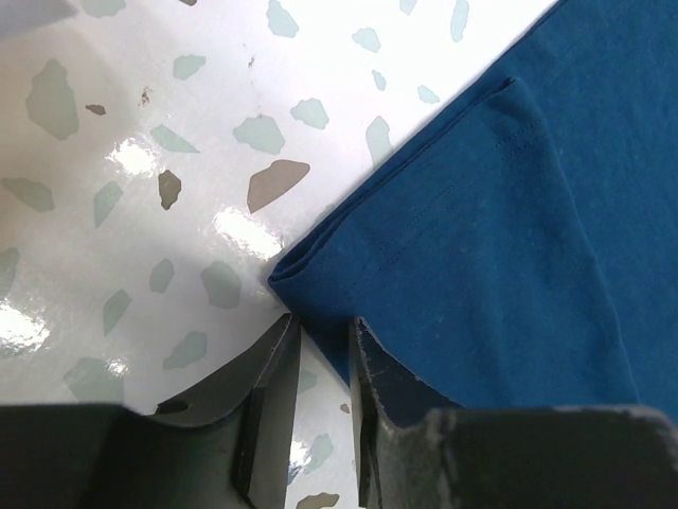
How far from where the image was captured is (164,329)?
0.456ft

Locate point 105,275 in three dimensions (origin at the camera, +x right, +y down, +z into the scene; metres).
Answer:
(-0.077, 0.005, 0.131)

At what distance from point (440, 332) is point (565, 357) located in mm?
82

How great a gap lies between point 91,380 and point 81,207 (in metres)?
0.06

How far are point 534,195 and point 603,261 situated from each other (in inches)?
2.49

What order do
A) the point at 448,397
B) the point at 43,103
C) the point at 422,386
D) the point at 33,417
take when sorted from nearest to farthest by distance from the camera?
the point at 33,417, the point at 422,386, the point at 43,103, the point at 448,397

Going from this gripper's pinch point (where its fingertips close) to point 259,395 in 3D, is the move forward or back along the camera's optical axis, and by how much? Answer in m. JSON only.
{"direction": "back", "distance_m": 0.068}

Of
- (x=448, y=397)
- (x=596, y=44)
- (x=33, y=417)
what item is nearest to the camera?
(x=33, y=417)

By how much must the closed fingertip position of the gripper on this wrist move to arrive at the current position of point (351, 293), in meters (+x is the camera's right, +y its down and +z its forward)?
(0.010, -0.011, 0.015)

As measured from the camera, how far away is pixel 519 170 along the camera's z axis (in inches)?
7.53

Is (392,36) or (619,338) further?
(619,338)

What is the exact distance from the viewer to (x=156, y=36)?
131mm

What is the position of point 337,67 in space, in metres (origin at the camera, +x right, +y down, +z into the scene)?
(-0.003, -0.072, 0.156)

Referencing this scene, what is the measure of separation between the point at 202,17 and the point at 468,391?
0.602 feet

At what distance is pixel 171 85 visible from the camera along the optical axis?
134mm

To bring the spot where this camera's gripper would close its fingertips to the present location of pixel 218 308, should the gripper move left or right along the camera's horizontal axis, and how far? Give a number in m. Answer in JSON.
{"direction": "left", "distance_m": 0.037}

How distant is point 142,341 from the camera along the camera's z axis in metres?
0.14

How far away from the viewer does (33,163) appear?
4.77 inches

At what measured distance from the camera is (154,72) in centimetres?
13.2

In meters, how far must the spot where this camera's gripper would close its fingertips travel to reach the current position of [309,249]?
0.03

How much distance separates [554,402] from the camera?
0.21m

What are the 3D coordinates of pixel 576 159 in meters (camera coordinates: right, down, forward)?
(0.116, -0.049, 0.206)

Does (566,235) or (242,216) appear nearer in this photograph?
(242,216)

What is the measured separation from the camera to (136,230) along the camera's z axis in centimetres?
13.3

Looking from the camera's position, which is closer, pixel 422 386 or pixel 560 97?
pixel 422 386

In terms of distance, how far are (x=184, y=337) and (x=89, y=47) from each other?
0.315 ft

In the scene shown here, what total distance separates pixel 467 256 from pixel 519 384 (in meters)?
0.07
